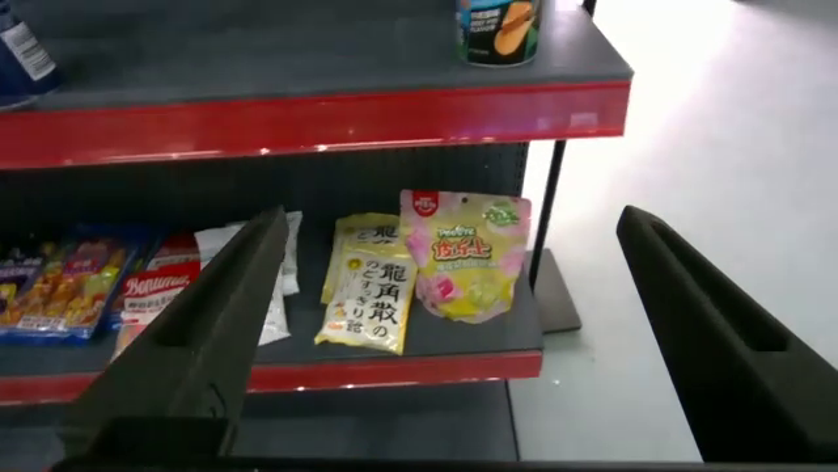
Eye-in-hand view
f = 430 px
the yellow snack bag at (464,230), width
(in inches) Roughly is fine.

approximately 6 inches

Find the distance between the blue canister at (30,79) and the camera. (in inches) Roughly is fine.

approximately 12 inches

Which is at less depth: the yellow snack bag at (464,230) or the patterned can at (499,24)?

the patterned can

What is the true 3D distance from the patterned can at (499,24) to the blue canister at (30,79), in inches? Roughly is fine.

approximately 13 inches

